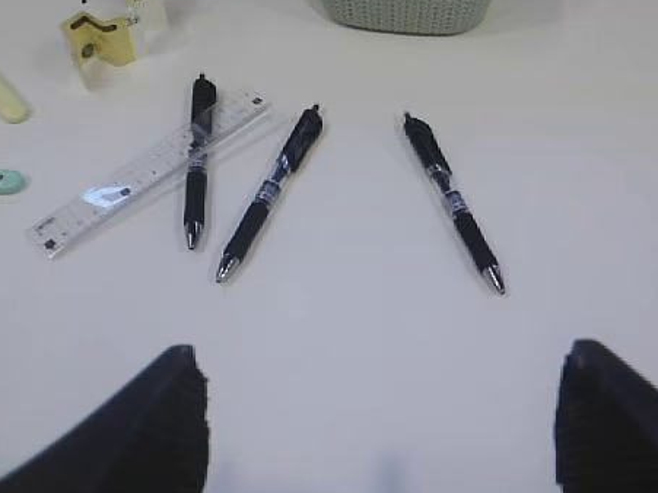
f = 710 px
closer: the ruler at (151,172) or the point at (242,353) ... The point at (242,353)
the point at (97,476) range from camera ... 0.08 m
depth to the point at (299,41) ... 0.53 m
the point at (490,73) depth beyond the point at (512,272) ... 0.10 m
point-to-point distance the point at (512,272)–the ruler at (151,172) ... 0.22 m
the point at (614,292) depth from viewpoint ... 0.39 m
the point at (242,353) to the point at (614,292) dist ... 0.21 m
